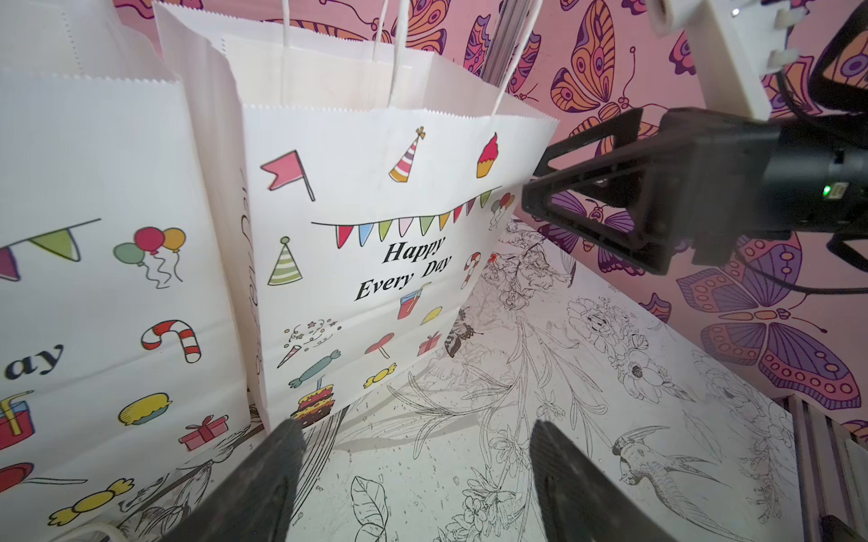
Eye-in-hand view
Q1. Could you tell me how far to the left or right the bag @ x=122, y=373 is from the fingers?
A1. Roughly 159 mm left.

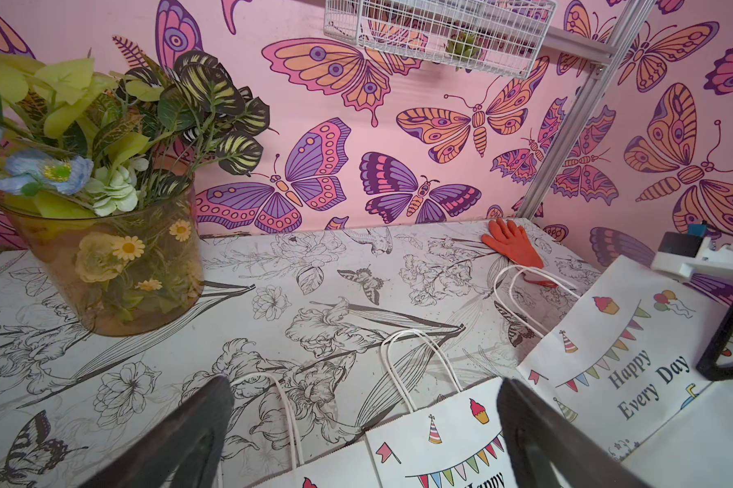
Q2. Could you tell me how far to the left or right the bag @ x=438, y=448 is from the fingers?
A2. Roughly 77 mm right.

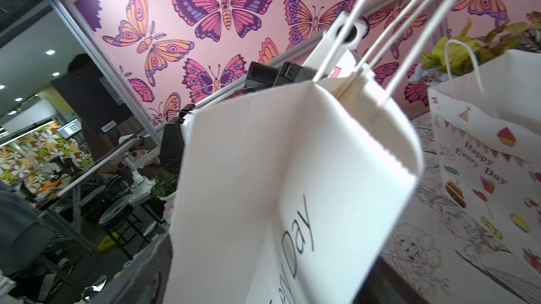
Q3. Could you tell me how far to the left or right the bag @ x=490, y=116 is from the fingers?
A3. Roughly 321 mm right.

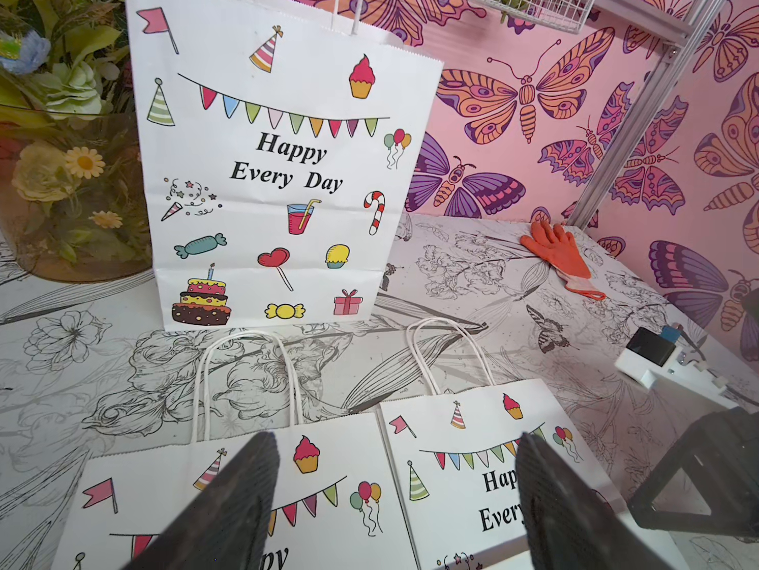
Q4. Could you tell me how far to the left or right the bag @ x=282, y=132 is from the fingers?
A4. Roughly 88 mm left.

